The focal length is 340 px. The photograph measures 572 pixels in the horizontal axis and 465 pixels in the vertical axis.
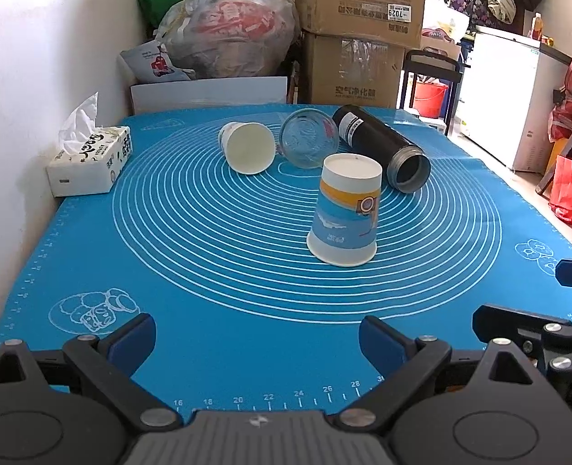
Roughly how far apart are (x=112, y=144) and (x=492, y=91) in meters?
2.303

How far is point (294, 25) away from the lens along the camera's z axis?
764 millimetres

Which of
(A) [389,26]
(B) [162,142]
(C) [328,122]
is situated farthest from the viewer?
(A) [389,26]

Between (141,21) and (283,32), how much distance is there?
16.25 inches

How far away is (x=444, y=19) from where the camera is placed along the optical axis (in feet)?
2.592

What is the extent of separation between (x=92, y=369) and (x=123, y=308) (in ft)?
0.652

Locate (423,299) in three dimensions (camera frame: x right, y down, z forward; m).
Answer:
(0.121, 0.058, 0.276)

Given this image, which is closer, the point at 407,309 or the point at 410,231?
the point at 407,309

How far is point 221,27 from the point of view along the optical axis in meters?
0.688

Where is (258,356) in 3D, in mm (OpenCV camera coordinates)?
(-19, 87, 226)

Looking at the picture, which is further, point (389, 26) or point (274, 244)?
point (389, 26)

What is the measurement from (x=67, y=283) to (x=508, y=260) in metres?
0.457

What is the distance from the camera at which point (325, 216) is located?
292 mm

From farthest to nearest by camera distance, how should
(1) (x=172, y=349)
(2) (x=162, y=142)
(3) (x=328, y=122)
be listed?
(2) (x=162, y=142) → (3) (x=328, y=122) → (1) (x=172, y=349)

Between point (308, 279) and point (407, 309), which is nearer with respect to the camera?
point (407, 309)

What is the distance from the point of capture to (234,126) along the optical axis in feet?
1.370

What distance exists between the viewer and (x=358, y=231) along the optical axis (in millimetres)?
289

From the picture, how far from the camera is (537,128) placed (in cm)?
159.4

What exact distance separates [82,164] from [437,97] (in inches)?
98.73

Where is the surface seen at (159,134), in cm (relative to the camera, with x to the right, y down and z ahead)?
(-22.9, -18.1, 57.3)

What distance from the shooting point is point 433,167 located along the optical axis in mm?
505

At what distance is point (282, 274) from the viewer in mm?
295

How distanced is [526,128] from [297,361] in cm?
211.1
